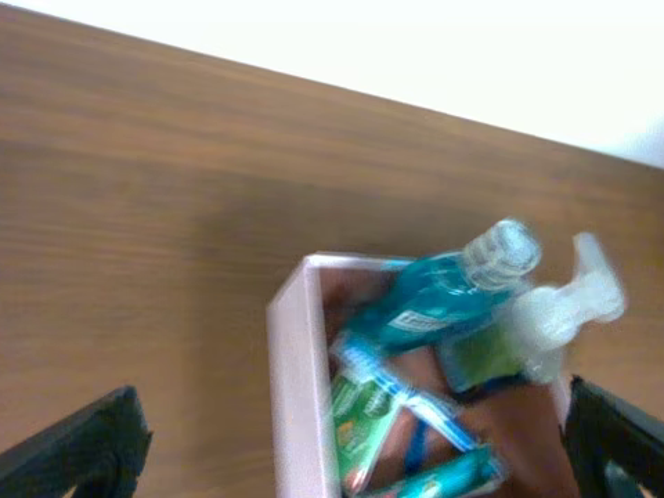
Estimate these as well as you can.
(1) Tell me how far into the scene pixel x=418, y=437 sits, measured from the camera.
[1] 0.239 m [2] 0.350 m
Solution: [2]
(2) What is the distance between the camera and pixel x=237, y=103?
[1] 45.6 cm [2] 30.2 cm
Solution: [1]
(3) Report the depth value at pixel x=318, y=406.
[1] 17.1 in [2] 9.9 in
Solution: [2]
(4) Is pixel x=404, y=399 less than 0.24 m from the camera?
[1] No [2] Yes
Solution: [1]
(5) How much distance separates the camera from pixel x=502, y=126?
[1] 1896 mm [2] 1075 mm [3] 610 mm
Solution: [3]
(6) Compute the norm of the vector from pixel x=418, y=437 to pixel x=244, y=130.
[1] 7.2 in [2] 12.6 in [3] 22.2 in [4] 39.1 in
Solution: [2]
